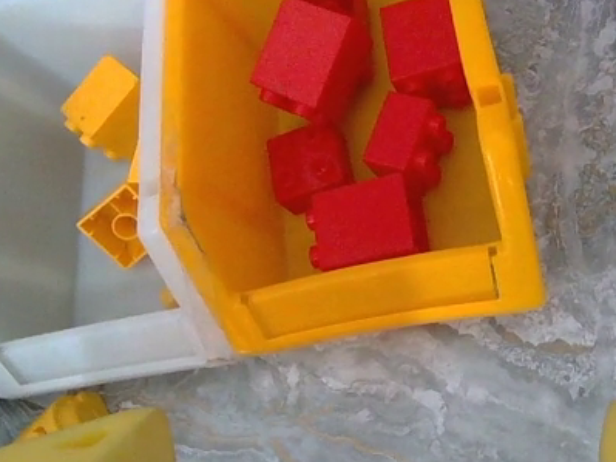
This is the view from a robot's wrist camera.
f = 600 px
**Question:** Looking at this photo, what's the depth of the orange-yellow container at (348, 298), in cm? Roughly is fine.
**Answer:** Roughly 22cm

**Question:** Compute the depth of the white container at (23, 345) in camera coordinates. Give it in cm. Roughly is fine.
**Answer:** Roughly 27cm

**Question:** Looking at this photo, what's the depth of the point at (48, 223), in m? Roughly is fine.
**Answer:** Roughly 0.32m

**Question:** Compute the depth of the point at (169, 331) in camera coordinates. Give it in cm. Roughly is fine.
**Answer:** Roughly 25cm

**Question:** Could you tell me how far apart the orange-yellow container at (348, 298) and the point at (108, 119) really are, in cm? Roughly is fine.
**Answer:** Roughly 17cm

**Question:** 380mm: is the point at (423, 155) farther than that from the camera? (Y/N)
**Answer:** N

